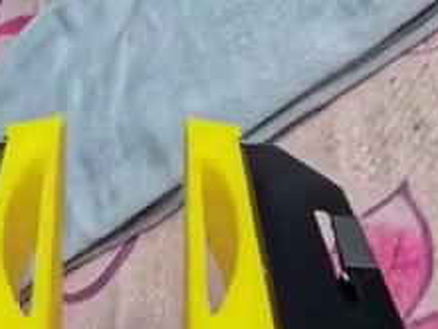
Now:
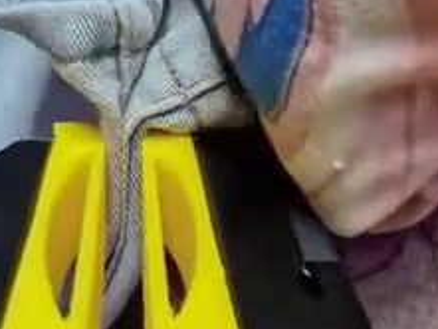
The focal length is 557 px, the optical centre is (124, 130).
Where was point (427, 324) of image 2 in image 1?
out of view
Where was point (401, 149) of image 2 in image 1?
out of view
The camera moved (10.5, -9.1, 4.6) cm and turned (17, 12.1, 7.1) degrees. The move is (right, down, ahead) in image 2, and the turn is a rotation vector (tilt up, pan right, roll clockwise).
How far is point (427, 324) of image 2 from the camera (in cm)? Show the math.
In image 1: out of view, so can't triangulate
Estimated depth ≈ 12.5 cm
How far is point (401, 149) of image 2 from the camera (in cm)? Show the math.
In image 1: out of view, so can't triangulate
Estimated depth ≈ 9.8 cm
